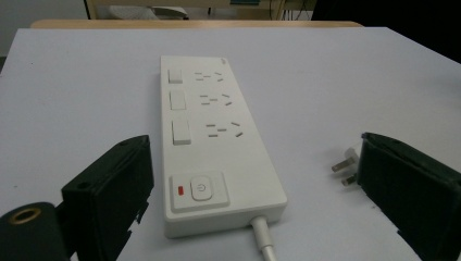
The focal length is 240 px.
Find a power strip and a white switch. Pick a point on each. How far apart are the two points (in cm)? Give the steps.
Power strip: at (223, 189), depth ~ 16.3 cm
White switch: at (200, 184), depth ~ 16.3 cm
Offset in the image plane ~ 1.6 cm
Depth offset = 16.3 - 16.3 = 0.0 cm
Total distance = sqrt(offset in the image plane**2 + depth offset**2) = sqrt(1.6**2 + 0.0**2) = 1.6 cm
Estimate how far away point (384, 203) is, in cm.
8.0
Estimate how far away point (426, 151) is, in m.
0.270
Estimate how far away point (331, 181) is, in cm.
21.6
